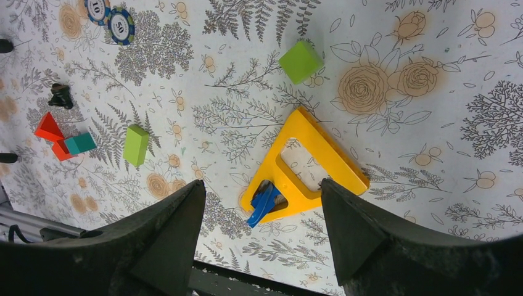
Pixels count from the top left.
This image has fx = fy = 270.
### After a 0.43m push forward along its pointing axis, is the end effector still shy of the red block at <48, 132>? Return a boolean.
False

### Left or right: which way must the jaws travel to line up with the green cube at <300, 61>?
Right

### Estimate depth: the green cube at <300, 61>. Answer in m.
0.214m

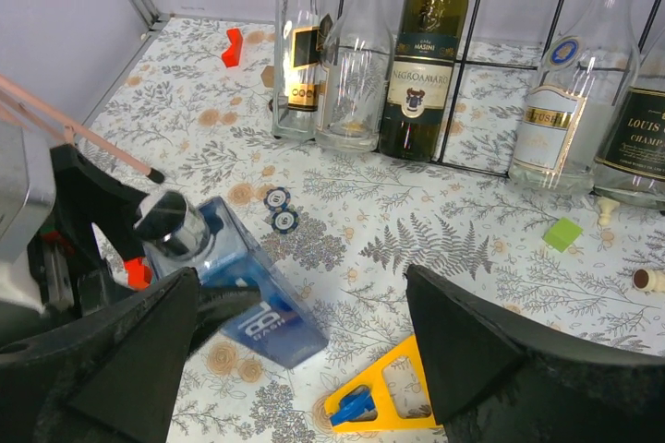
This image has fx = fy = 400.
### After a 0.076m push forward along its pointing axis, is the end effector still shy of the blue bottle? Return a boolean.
False

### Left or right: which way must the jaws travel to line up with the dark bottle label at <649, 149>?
Right

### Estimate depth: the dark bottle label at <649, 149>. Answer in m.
0.391m

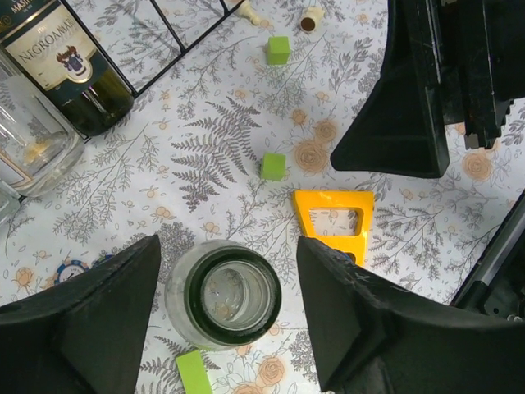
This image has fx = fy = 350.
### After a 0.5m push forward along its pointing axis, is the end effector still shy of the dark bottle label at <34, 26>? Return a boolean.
False

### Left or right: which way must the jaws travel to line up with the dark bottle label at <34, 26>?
Left

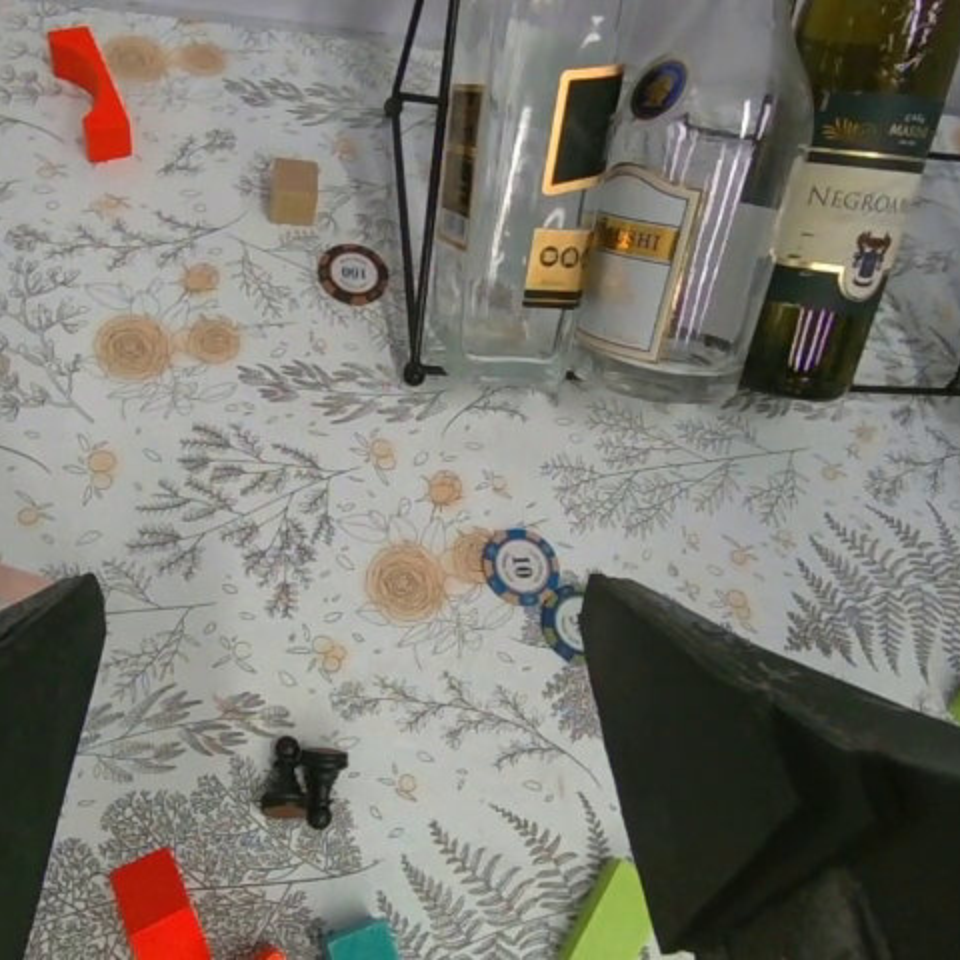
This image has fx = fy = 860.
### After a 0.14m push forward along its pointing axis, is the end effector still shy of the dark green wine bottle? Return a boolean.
True

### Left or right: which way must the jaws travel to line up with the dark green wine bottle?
Right

